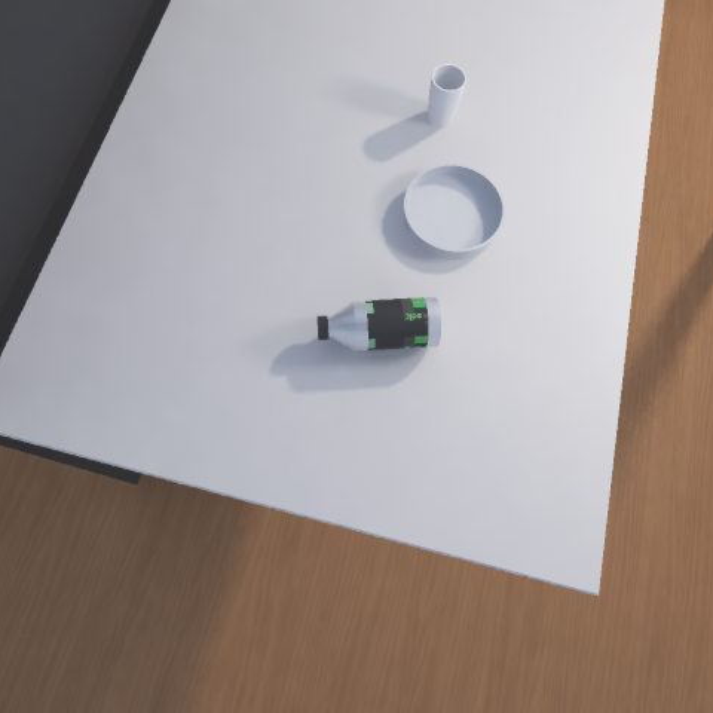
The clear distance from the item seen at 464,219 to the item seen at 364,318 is 8cm.
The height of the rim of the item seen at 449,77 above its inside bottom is 7cm.
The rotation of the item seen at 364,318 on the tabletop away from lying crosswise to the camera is 4°.
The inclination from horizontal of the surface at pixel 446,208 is 0°.
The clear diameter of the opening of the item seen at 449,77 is 4cm.
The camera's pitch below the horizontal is 72°.
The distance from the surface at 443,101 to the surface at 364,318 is 35cm.
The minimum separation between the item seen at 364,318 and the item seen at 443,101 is 29cm.
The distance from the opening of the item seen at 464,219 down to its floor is 2cm.
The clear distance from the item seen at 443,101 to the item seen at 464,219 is 8cm.
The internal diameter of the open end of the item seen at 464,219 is 13cm.
